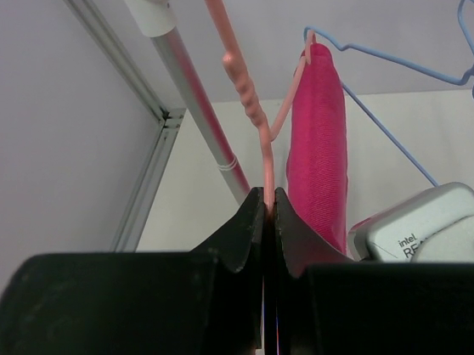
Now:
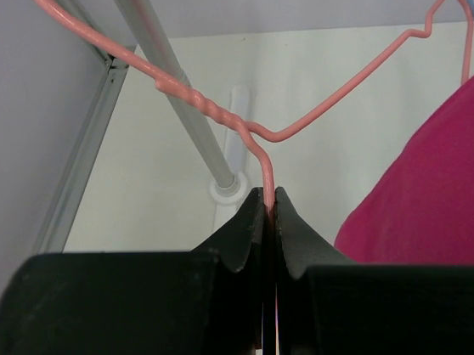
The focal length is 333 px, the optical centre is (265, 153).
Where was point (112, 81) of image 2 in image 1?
[165, 138]
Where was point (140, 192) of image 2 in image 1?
[188, 238]
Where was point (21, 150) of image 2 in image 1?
[93, 199]
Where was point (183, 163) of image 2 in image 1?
[225, 213]
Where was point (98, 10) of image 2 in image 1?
[157, 81]
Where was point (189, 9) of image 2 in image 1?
[232, 80]
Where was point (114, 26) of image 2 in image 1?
[168, 93]
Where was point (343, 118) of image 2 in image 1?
[366, 176]
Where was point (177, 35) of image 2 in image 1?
[221, 99]
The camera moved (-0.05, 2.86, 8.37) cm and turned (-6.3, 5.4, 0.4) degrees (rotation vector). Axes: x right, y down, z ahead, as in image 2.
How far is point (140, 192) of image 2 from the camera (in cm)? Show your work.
Same point in image 1: (188, 238)
Lens distortion: small
Corrected for the turn = (188, 238) rotated by (6.3, -5.4, -0.4) degrees = (157, 202)
Parallax in x = 157 - 140 = 17 px
Pixels from centre = 157 - 265 = -108 px
Depth = (focal length * move right - pixels from centre * move ahead) / parallax = (333 * (-0.05) - (-108) * 8.37) / 17 = (-16.65 - (-903.96)) / 17 = 887.31 / 17 = 52.2 cm
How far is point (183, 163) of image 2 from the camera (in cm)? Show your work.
Same point in image 1: (225, 213)
Lens distortion: small
Corrected for the turn = (225, 213) rotated by (6.3, -5.4, -0.4) degrees = (194, 177)
Parallax in y = 177 - 163 = 14 px
Pixels from centre = 177 - 153 = 24 px
Depth = (focal length * move down - pixels from centre * move ahead) / parallax = (333 * 2.86 - 24 * 8.37) / 14 = (952.38 - 200.88) / 14 = 751.5 / 14 = 53.7 cm
